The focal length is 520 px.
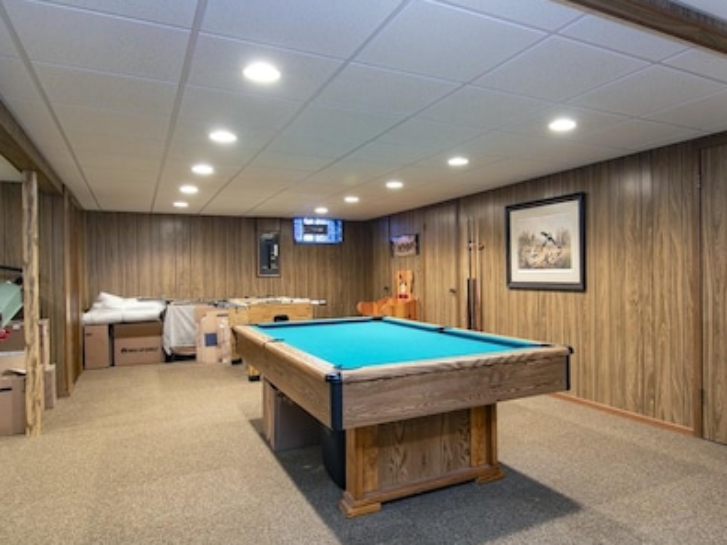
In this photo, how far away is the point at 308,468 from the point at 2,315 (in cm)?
371

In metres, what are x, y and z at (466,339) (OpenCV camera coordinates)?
(0.75, 0.48, 3.65)

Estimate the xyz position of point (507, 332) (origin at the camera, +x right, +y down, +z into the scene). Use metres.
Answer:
(1.68, 0.70, 5.90)

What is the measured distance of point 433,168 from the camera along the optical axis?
504 cm

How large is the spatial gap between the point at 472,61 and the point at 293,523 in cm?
250

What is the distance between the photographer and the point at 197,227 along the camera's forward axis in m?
9.02

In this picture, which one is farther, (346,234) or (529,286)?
(346,234)

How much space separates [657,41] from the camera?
214cm

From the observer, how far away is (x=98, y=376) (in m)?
7.07

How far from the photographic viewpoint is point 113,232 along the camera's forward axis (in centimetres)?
861

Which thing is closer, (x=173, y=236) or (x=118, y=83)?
(x=118, y=83)

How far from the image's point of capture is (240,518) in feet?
9.47

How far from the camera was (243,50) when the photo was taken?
2.47 m

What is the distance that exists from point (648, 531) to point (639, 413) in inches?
81.1

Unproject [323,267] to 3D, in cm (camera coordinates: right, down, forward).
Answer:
(-67, -8, 965)

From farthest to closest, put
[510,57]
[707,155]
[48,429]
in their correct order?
1. [48,429]
2. [707,155]
3. [510,57]

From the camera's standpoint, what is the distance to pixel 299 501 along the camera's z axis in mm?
3056

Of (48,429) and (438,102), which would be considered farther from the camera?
(48,429)

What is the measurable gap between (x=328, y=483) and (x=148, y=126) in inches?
103

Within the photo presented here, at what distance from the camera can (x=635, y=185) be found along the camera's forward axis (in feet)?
14.0

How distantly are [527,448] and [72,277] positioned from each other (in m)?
5.50

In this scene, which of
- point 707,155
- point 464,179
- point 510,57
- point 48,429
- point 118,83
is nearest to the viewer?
point 510,57

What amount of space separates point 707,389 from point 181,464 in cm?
384
